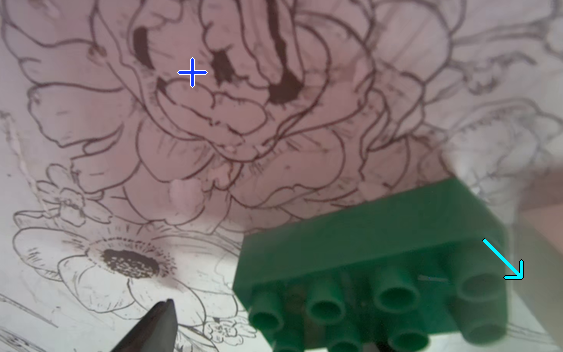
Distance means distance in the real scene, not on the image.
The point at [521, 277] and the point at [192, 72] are 4.2 inches apart.
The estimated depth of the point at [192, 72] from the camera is 2.4 inches.
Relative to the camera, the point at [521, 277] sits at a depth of 3.2 inches.
